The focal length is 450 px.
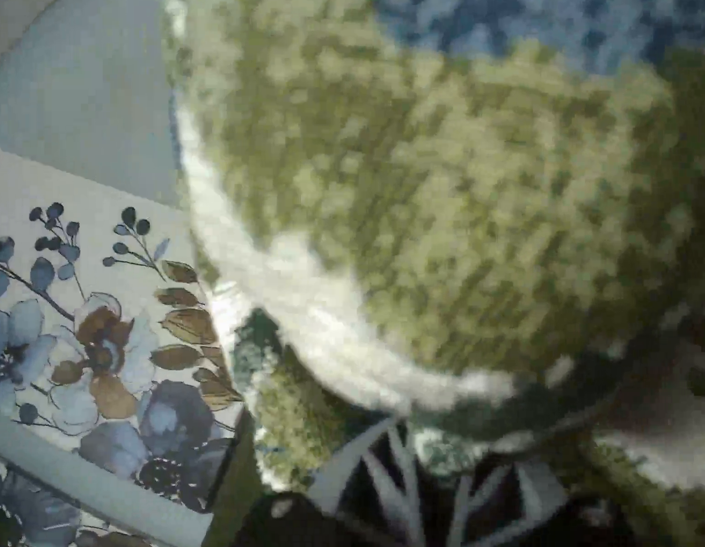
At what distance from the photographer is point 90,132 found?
1.31 metres

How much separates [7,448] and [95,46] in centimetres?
124.3

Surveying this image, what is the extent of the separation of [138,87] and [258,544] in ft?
5.13

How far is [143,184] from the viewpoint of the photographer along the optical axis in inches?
48.40

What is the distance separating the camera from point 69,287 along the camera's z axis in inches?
42.97

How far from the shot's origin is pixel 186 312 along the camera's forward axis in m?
1.06

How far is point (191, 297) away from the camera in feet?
3.52

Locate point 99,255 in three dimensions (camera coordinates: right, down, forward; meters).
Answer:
(-0.622, -0.048, 1.120)

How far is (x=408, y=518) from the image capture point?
81 millimetres

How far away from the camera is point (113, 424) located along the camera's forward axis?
0.97 meters

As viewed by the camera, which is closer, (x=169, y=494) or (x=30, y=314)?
(x=169, y=494)

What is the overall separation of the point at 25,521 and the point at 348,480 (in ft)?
3.94

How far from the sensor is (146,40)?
144.9 centimetres

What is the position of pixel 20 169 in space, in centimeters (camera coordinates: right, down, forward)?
(-94.0, -29.6, 123.0)

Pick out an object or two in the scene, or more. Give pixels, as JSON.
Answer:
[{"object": "cushion", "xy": [456, 164]}]

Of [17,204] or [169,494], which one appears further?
[17,204]

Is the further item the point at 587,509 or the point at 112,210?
the point at 112,210

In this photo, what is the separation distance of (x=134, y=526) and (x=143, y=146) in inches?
37.88
